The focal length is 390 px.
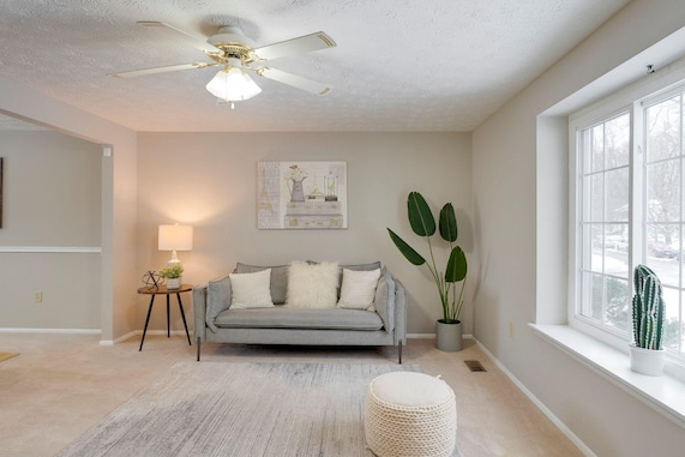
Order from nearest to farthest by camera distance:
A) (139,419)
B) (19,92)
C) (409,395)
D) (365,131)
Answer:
(409,395) < (139,419) < (19,92) < (365,131)

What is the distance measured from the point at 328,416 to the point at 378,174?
2.70 meters

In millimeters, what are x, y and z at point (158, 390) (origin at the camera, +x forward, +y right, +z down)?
(2958, -1384, 1220)

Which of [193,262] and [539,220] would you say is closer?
[539,220]

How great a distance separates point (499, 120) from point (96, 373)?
163 inches

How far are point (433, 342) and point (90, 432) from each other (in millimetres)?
3155

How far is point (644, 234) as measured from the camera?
2112mm

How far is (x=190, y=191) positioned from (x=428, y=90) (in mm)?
2886

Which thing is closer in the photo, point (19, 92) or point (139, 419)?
point (139, 419)

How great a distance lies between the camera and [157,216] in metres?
4.53

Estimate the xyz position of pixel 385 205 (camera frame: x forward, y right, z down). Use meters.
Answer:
(4.48, 0.49, -0.26)

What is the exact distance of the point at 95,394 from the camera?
290cm

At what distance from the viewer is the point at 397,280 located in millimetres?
4259

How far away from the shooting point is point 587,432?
7.14 feet

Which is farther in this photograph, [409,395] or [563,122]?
[563,122]

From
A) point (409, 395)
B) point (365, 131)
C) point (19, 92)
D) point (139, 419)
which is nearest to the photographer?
point (409, 395)

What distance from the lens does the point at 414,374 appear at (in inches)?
93.1

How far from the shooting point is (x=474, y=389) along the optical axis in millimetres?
3047

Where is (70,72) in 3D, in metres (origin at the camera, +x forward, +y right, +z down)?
(2.77, -1.93, -1.10)

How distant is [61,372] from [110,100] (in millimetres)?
2359

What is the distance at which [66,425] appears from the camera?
2.44 meters

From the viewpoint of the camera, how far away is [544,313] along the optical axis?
9.25 ft

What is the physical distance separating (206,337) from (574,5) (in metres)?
3.60
